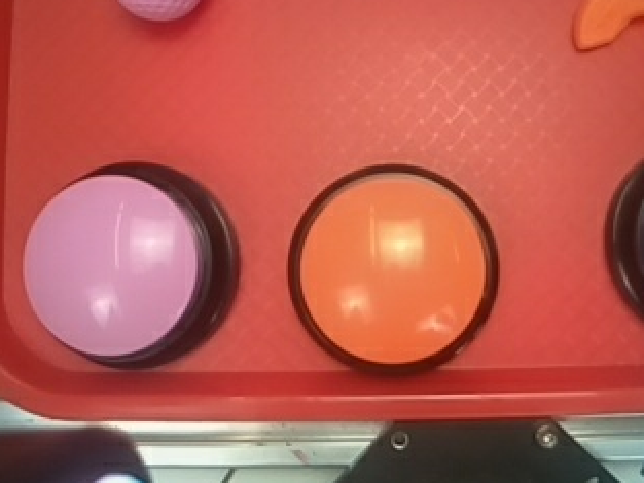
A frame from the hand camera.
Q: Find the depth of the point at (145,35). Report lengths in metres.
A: About 0.319m.
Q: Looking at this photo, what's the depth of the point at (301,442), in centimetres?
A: About 30.0cm.
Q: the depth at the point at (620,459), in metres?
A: About 0.280m.
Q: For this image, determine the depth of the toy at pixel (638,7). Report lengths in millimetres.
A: About 281mm.
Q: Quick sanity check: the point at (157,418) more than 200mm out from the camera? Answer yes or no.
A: Yes.
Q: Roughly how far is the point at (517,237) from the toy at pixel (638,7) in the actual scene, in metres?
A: About 0.116m.
